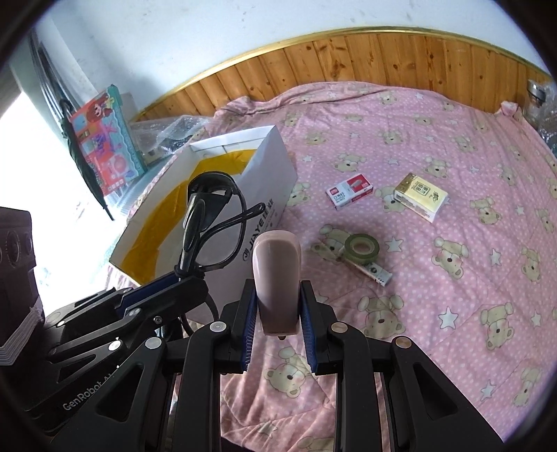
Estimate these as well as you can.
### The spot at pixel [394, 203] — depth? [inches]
11.7

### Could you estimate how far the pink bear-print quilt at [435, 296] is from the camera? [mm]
199

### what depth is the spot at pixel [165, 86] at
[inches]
27.2

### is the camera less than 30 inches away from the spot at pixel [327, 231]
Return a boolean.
true

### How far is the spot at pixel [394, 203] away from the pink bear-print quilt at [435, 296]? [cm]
15.6

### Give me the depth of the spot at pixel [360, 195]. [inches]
12.5

